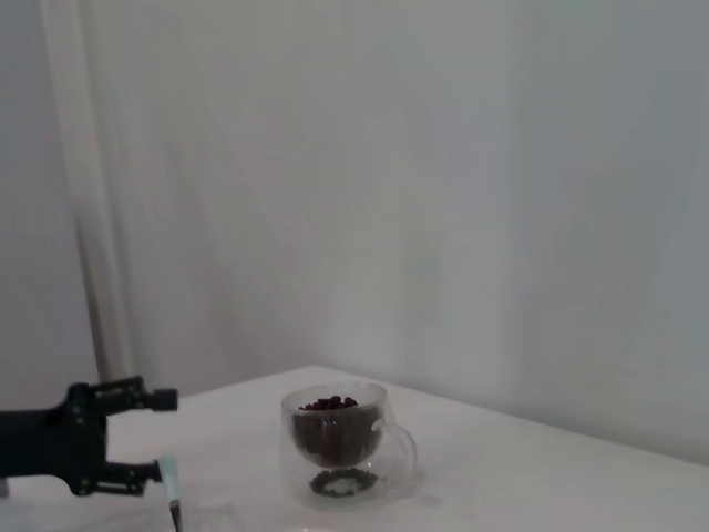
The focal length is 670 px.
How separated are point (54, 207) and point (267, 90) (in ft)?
2.719

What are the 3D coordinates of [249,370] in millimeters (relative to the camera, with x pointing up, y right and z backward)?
(-177, -192, -1149)

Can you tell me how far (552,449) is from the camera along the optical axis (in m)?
0.583

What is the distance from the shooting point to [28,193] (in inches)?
58.93

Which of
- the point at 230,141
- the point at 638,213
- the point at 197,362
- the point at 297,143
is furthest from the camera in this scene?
the point at 197,362

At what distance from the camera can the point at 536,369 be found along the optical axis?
65.7 centimetres

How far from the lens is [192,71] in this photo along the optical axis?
1.111 meters

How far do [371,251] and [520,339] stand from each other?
23.5 cm

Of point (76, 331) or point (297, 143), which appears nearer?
point (297, 143)

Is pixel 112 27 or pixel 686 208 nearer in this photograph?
pixel 686 208

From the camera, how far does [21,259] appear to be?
1.510m

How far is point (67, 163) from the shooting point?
158.6cm

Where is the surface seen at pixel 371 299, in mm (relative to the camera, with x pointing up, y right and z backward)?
(-41, 12, -845)

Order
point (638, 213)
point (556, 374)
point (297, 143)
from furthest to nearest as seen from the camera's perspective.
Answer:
point (297, 143) > point (556, 374) > point (638, 213)

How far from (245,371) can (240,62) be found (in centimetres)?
51.4

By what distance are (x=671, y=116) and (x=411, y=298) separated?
0.358m

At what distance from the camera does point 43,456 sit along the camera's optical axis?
0.456m

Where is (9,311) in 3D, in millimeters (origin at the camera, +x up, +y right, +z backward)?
(-98, -777, -1494)

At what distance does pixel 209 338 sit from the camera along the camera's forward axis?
125.5 cm

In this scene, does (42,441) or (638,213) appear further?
(638,213)

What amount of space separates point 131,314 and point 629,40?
131.7 centimetres

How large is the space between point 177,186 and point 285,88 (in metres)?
0.420

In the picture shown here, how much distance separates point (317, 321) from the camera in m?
0.953
